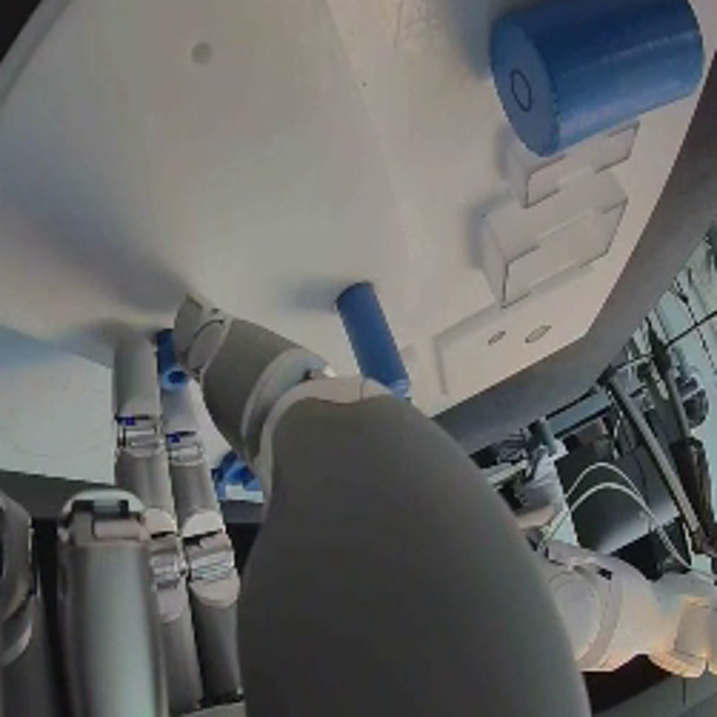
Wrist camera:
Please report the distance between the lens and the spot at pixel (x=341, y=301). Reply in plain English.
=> Approximately 157 mm.
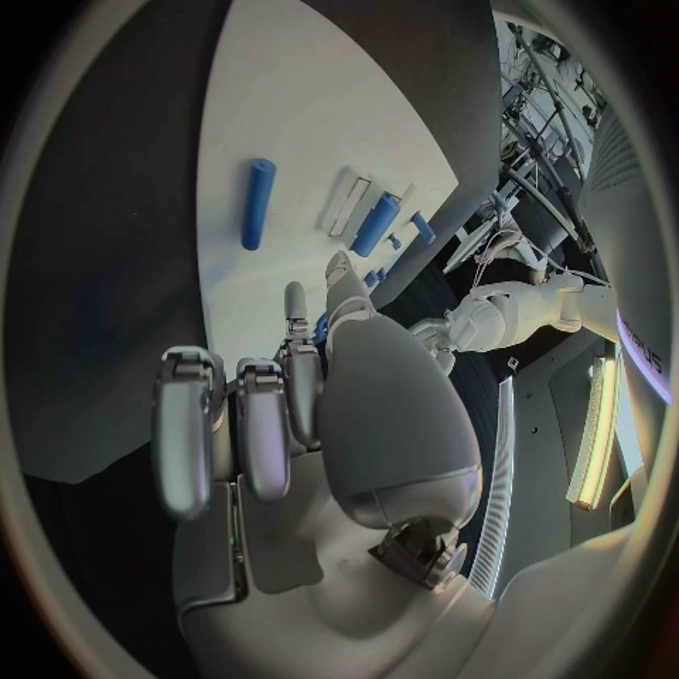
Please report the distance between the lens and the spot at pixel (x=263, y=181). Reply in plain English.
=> Approximately 88 mm.
